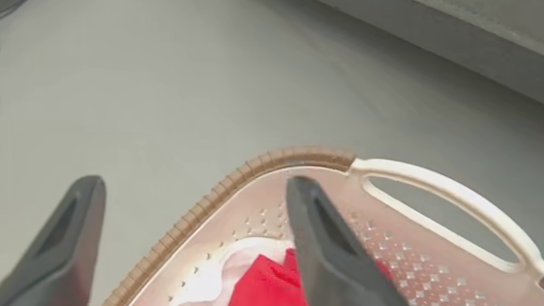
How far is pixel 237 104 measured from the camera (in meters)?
0.52

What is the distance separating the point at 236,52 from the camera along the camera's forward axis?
56.0cm

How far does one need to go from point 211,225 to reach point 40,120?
325 millimetres

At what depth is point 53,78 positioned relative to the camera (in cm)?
54.5

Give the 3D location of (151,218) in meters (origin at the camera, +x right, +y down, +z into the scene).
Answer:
(-0.117, 0.064, 0.447)

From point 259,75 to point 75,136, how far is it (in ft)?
0.71

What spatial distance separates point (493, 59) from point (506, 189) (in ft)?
0.39

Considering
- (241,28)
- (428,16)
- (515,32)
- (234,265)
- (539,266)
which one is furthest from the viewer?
(241,28)

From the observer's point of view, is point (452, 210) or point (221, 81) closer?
point (452, 210)

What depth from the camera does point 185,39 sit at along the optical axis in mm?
574

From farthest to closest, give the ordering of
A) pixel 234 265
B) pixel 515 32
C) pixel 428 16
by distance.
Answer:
pixel 428 16 → pixel 515 32 → pixel 234 265

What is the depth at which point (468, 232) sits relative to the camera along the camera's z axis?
428mm

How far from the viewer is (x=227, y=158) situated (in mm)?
483

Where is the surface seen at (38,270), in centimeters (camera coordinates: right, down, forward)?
(-3.9, 2.0, 7.4)

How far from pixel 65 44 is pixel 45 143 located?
15.1 centimetres

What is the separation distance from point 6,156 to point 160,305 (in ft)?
1.02

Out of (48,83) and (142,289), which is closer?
(142,289)

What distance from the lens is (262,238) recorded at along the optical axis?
34.1 cm

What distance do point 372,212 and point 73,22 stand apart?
479 millimetres

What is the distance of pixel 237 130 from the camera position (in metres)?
0.50

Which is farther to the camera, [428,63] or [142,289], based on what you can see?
[428,63]

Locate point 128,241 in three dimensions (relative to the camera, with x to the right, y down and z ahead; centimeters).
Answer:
(-13.6, 8.5, 43.6)

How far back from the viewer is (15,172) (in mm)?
476
